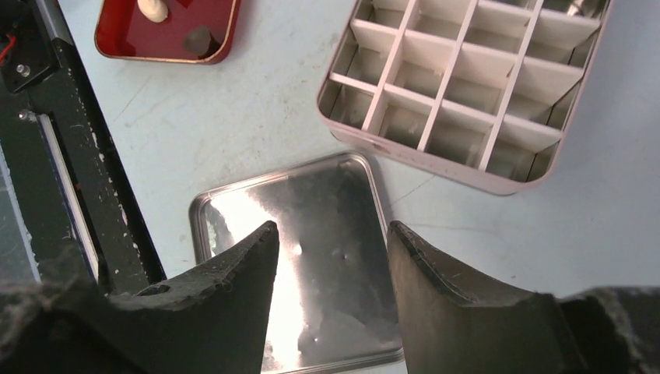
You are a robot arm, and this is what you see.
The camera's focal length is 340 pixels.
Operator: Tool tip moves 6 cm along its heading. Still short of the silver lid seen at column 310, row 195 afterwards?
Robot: Yes.
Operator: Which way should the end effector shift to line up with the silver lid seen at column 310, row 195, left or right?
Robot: Left.
